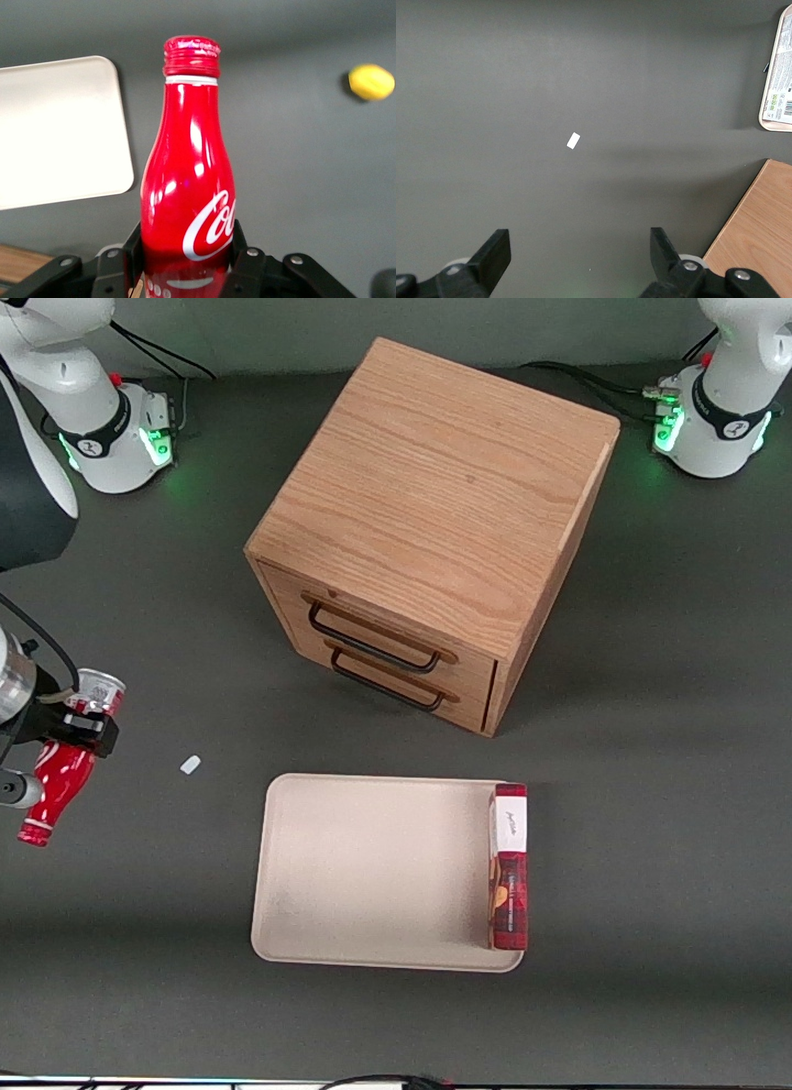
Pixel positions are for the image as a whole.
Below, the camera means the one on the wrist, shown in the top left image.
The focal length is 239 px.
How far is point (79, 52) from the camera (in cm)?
46.2
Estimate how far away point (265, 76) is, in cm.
47.7
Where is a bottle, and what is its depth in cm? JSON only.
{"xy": [188, 187], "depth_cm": 10.4}
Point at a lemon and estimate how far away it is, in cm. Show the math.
Location: (371, 81)
Edge pixels: (371, 64), (371, 100)
Apparent size = 100 - 64 = 36 px
True size ~ 6.7 cm
Distance = focal length * true size / apparent size = 239 * 6.7 / 36 = 44.5 cm
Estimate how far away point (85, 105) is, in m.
0.471
